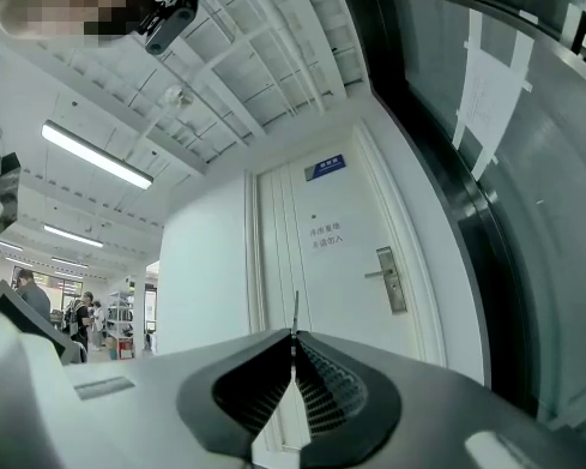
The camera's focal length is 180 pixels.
Comparing how far the door lock at x=391, y=278 and the spot at x=375, y=102 are from the camera, the farther is the spot at x=375, y=102.
Depth comparison of the spot at x=185, y=173 and the spot at x=156, y=226: the farther is the spot at x=156, y=226.
Relative to the camera, the spot at x=203, y=278 sits at a depth of 56.1 in.
Depth-wise, of the spot at x=258, y=244 and the spot at x=312, y=323, the nearer is the spot at x=312, y=323.
The camera sees the spot at x=452, y=172 at a depth of 26.7 in.
The distance separating the door lock at x=391, y=278 and the spot at x=452, y=172 is roughly 24.1 in.
The spot at x=156, y=226 and the spot at x=375, y=102 sit about 158.7 in from each other.
The 3D distance between the spot at x=185, y=173 and the spot at x=312, y=323 comes to 90.8 in.
